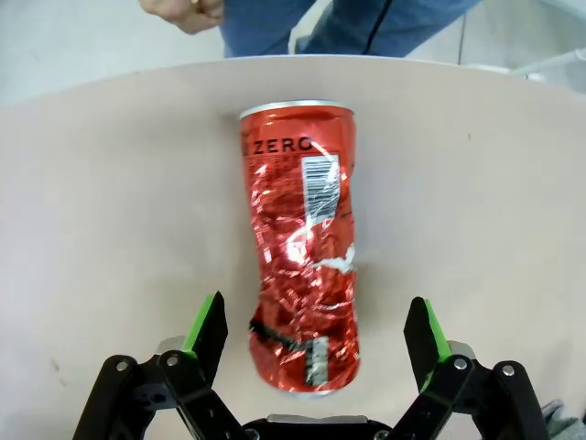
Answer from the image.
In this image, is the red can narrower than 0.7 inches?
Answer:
no
